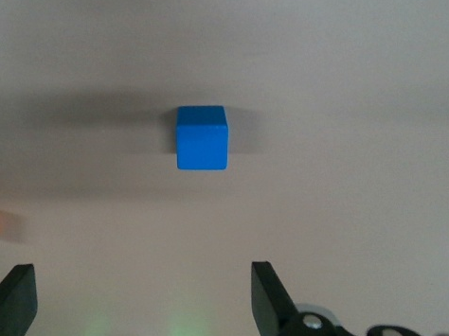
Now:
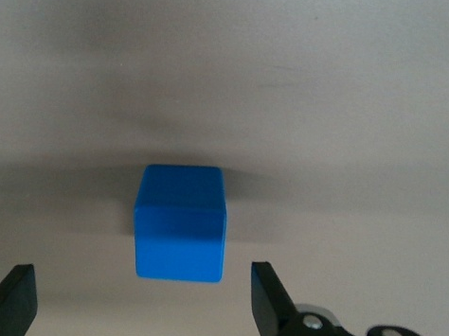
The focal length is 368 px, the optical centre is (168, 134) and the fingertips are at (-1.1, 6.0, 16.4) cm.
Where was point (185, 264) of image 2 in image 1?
[205, 158]
